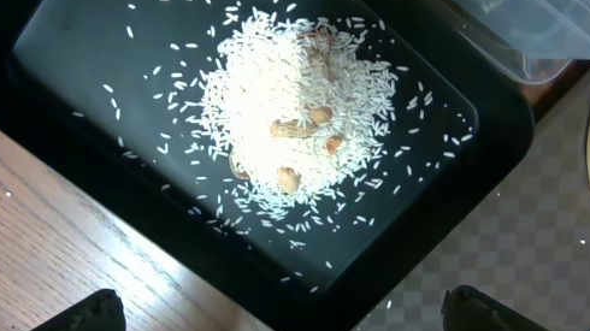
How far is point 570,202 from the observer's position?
0.840 ft

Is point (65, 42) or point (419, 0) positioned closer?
point (419, 0)

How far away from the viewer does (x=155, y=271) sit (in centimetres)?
26.4

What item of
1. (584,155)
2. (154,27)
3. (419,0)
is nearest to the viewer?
(419,0)

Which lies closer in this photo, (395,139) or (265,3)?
(265,3)

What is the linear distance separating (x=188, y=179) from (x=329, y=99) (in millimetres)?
101

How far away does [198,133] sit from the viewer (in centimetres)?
23.9

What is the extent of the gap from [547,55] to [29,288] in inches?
14.26

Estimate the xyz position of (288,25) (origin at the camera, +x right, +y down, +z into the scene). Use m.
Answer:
(-0.004, -0.080, 0.226)

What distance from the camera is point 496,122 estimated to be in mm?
230

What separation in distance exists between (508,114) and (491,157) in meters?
0.027

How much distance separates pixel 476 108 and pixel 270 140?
12.6 centimetres

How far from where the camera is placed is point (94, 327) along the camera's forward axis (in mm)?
83

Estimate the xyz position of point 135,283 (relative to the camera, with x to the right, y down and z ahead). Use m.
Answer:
(-0.111, 0.082, 0.265)

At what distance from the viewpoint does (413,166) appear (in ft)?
0.814

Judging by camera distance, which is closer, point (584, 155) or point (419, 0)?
point (419, 0)

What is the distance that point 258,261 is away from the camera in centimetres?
26.0

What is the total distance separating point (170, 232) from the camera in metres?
0.230

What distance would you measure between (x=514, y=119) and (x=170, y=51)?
19.7 cm

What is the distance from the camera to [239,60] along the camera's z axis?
9.01 inches

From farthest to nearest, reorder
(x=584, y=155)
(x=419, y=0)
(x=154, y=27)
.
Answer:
(x=584, y=155)
(x=154, y=27)
(x=419, y=0)

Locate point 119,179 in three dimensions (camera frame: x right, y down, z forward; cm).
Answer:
(-10.8, 0.9, 23.7)
